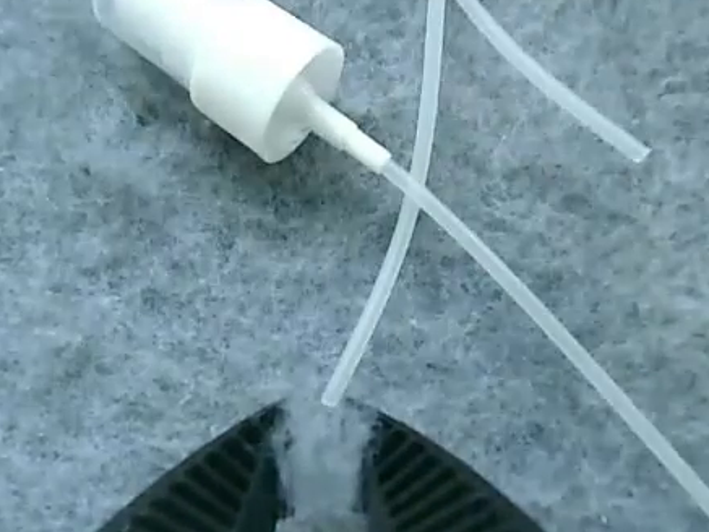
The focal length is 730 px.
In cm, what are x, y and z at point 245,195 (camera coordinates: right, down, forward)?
(-2.0, -1.3, 13.9)

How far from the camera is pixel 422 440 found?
0.12m

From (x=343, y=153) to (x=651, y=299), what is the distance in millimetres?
62

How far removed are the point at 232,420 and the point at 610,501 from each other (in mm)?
70

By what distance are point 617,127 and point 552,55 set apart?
1.8 centimetres

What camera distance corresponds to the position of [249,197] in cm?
13.8

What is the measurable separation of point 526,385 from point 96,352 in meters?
0.08

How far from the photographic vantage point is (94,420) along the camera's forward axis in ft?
0.44

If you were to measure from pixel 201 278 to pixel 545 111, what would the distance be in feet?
0.23

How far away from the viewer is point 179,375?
135 millimetres

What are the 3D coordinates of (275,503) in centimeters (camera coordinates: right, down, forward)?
(-1.3, 3.8, 11.6)

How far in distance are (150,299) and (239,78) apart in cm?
4.4

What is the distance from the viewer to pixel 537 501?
13.1cm

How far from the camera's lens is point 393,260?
13.6 centimetres

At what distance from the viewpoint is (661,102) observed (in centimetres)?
13.8

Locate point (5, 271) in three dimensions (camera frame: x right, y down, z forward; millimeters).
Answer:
(-66, 1, 138)

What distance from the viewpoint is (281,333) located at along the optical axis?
135 millimetres

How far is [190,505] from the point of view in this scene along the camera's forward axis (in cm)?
10.0
